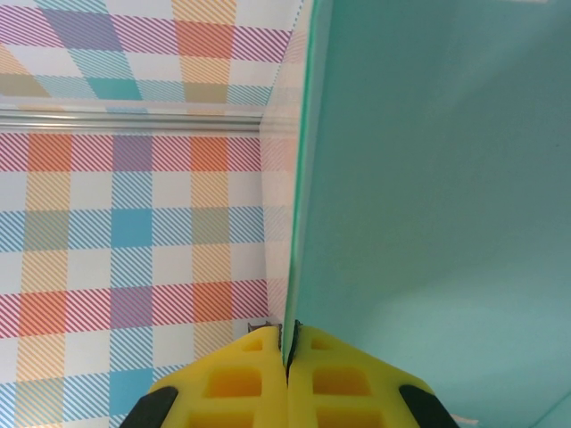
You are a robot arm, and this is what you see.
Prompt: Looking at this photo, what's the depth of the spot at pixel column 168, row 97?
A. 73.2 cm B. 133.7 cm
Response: A.

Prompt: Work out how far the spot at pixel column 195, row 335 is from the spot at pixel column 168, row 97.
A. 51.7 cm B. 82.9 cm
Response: A.

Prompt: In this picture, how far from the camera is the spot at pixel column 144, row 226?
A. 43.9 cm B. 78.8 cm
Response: B.

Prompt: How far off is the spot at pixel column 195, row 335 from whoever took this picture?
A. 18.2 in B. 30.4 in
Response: B.

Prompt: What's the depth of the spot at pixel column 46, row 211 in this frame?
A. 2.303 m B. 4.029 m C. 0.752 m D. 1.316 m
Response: C.

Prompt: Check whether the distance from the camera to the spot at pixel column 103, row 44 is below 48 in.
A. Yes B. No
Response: A.

